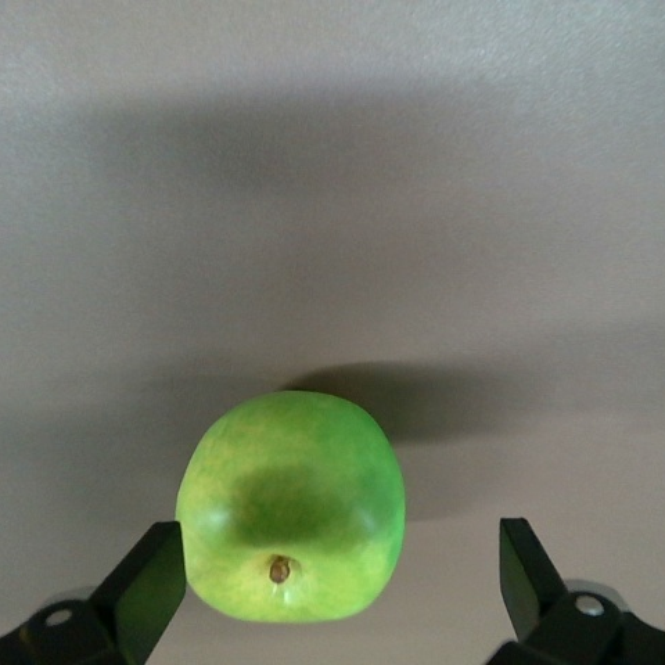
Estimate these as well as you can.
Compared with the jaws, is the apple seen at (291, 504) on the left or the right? Should be left.
